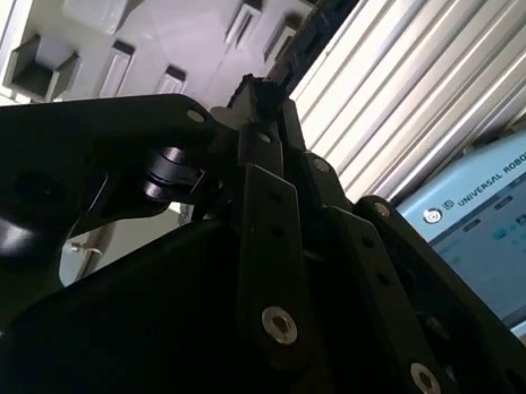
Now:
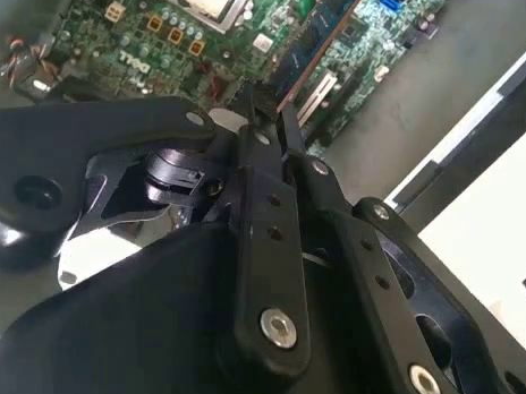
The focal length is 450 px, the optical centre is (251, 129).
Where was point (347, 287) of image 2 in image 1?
on the gripper
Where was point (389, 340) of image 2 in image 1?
on the gripper
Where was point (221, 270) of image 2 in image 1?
on the gripper
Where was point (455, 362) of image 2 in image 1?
on the gripper
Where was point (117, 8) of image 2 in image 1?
out of view
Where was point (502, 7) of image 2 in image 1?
out of view
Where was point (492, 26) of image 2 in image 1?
out of view
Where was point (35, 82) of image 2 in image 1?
out of view
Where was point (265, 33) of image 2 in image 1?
out of view
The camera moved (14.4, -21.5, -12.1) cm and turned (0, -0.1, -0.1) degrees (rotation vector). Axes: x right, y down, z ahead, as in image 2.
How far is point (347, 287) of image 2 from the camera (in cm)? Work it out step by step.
Match in image 1: it moves with the camera, so can't triangulate
Depth by eye ~ 8.1 cm
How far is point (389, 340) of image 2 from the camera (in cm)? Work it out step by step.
Match in image 1: it moves with the camera, so can't triangulate
Depth by eye ~ 6.8 cm
